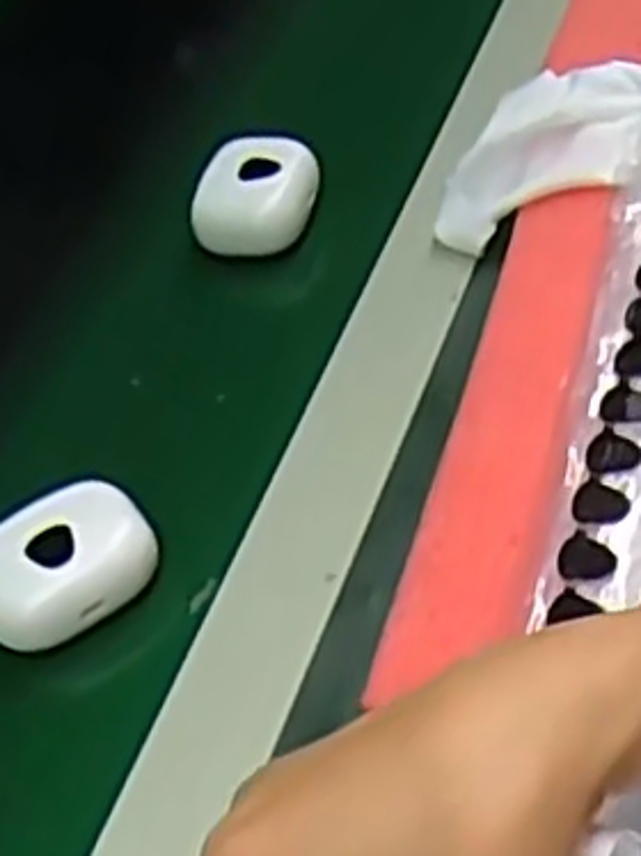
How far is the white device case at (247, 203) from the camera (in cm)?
56.9
